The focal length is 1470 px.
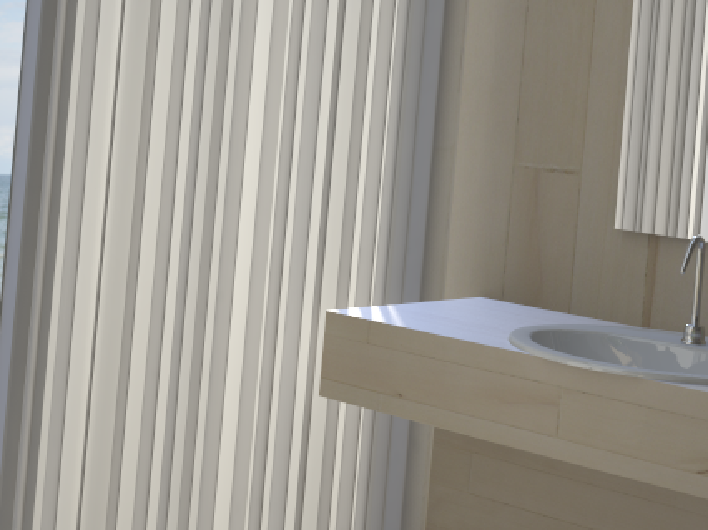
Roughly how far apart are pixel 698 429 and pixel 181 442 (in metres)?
1.00

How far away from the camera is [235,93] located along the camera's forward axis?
9.49 feet

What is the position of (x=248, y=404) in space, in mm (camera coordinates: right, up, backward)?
(-210, -276, -3015)

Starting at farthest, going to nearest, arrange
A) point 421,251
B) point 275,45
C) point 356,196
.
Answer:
point 421,251, point 356,196, point 275,45

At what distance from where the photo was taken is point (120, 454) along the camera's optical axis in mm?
2777

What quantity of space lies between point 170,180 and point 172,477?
592 millimetres

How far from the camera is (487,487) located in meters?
3.30

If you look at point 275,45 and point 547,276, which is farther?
point 547,276

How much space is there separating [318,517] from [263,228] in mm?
681

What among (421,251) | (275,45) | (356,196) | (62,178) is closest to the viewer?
(62,178)

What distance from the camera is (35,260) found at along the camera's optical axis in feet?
8.48

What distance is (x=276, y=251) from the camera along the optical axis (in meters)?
3.03

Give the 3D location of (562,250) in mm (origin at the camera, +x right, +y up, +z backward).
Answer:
(468, 34, -3305)

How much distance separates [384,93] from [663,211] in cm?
65

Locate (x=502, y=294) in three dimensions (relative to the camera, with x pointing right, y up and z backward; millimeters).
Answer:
(344, -68, -3420)

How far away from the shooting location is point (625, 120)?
316 centimetres

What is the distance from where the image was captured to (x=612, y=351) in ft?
9.80

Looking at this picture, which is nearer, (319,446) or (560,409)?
(560,409)

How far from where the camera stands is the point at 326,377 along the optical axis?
10.1ft

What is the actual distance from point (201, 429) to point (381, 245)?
1.96 feet

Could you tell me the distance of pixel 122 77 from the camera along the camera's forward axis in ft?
8.94

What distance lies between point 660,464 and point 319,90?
1.04 metres

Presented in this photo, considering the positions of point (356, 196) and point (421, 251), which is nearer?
point (356, 196)
